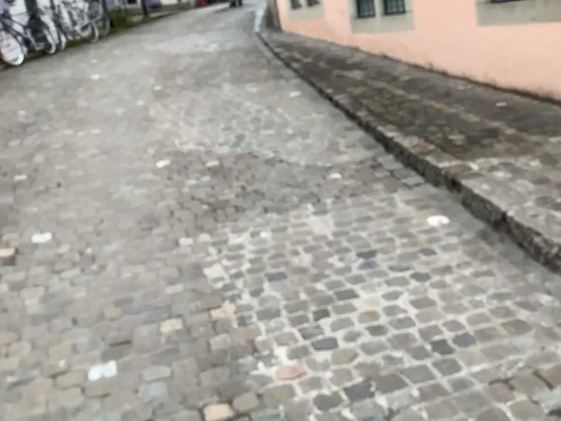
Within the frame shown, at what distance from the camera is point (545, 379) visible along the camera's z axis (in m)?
2.26

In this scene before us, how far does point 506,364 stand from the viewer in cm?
235

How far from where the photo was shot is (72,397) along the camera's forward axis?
2477 millimetres

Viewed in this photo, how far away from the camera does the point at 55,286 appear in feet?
10.8

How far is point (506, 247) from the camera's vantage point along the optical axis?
10.4 feet

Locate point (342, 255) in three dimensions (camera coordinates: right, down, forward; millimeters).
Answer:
(277, 197, 3288)

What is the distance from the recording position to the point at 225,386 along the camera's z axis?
2435 mm

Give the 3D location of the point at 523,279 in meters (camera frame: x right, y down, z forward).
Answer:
(0.96, 0.27, 2.88)

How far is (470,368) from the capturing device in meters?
2.36

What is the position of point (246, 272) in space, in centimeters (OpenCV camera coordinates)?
(-15, 27, 323)

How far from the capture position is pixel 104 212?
4142mm

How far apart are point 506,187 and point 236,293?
1.39m

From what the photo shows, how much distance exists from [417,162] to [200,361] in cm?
218

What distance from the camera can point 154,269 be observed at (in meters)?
3.36
